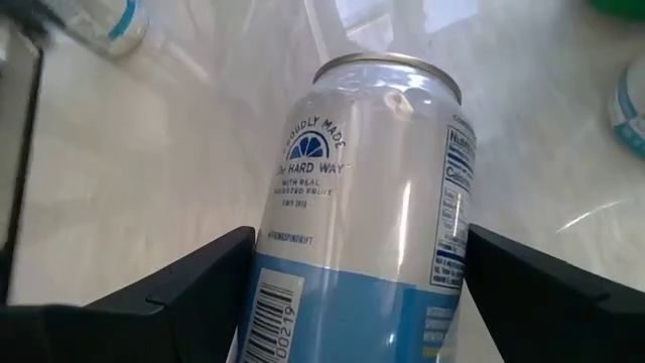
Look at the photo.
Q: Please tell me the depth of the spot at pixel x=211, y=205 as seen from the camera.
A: 0.178 m.
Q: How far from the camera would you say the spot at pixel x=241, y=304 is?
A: That's 0.093 m.
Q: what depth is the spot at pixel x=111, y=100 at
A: Depth: 0.239 m.
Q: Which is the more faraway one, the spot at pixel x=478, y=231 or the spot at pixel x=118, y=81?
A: The spot at pixel x=118, y=81 is further away.
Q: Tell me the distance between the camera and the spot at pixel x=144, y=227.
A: 0.190 m from the camera.
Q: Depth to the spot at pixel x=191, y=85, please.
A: 0.213 m.
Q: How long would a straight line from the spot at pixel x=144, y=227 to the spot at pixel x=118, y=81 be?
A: Best guess: 0.126 m.
